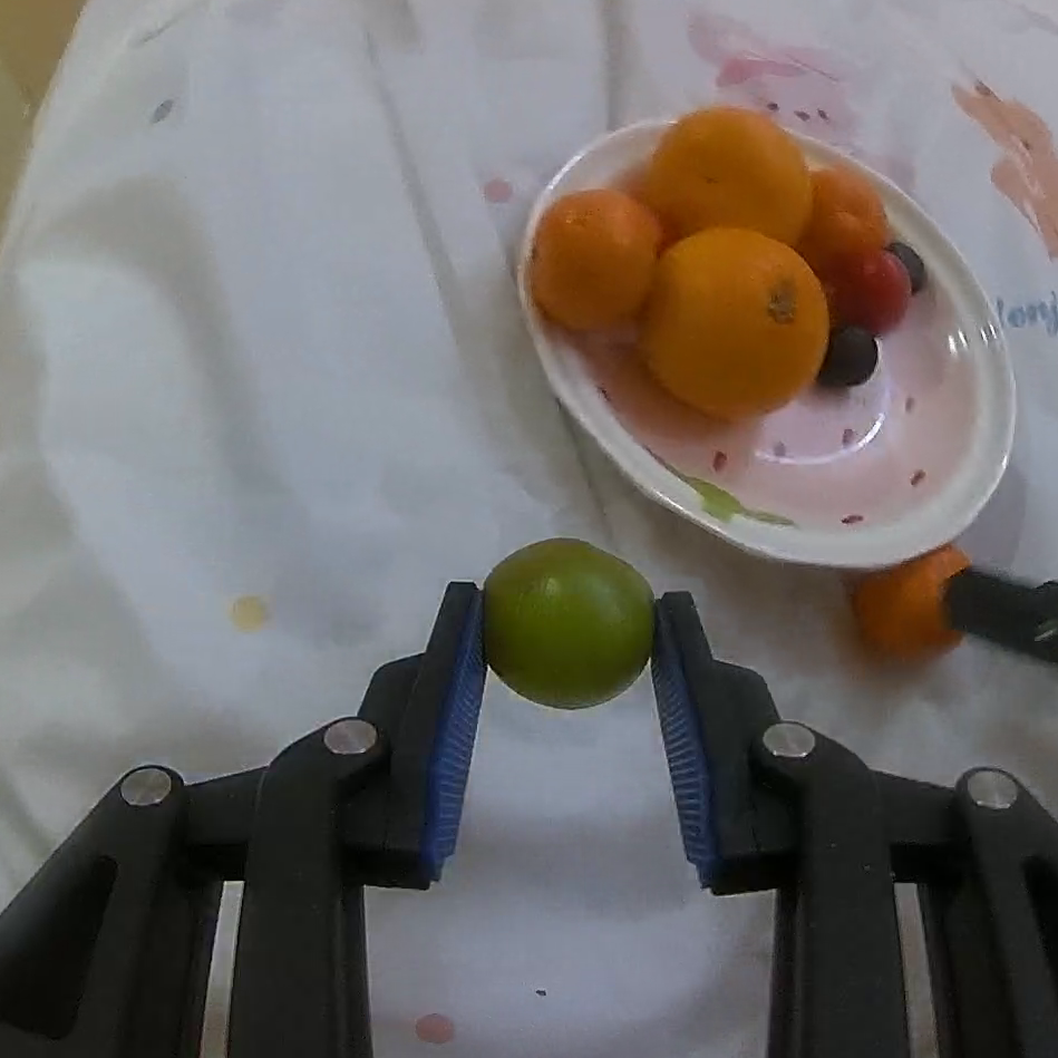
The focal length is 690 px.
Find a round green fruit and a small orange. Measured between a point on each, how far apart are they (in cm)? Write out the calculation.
Round green fruit: pixel (571, 618), depth ≈ 11.3 cm
Small orange: pixel (731, 341), depth ≈ 19.5 cm
Offset in the image plane ≈ 7.5 cm
Depth offset = 19.5 - 11.3 = 8.2 cm
Total distance = √(offset in the image plane² + depth offset²) = √(7.5² + 8.2²) = 11.1 cm
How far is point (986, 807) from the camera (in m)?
0.063
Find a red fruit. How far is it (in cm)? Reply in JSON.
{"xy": [869, 285], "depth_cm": 23.8}
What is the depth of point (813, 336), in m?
0.200
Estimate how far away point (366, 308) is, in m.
0.212
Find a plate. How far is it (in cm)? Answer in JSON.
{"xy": [869, 477], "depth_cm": 23.3}
